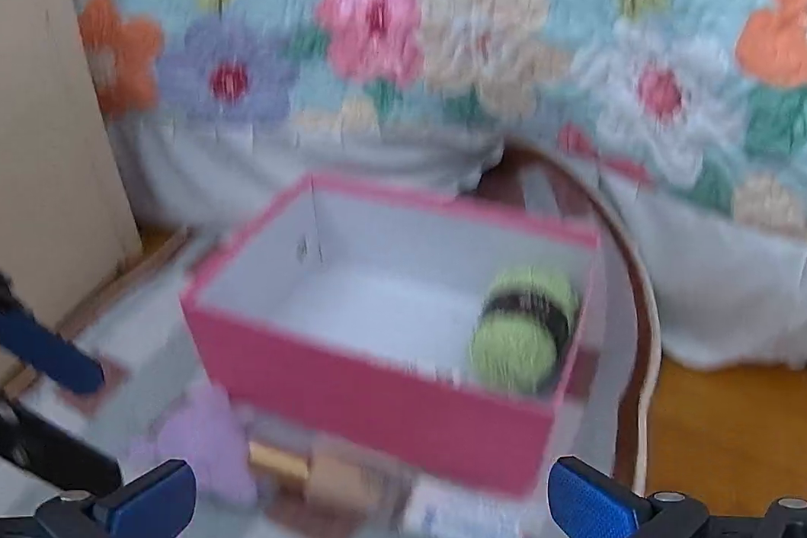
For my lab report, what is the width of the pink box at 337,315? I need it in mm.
294 millimeters
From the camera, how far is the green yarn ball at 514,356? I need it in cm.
40.1 centimeters
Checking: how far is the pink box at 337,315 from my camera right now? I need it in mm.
530 millimeters
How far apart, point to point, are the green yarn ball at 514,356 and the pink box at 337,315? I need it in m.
0.189 meters
